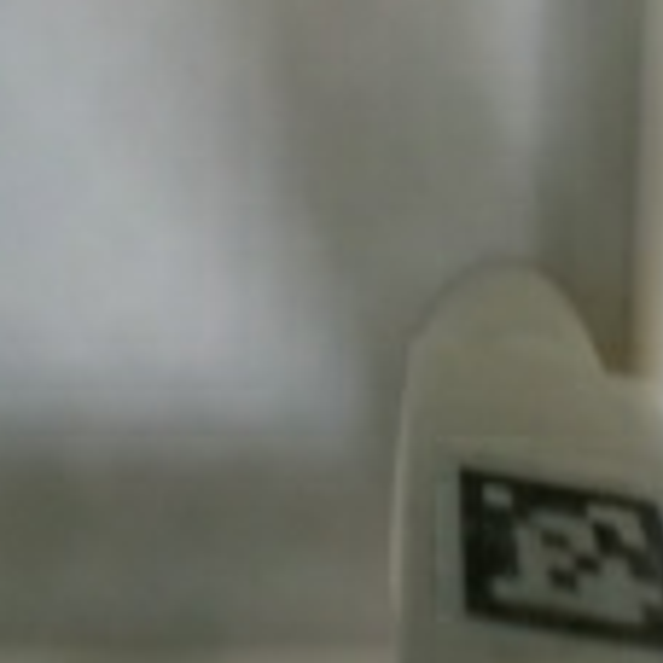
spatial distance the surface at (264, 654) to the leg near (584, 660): 3.3 inches.
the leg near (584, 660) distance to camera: 2.7 inches.
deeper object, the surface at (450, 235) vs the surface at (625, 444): The surface at (450, 235).
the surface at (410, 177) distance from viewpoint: 5.3 inches.
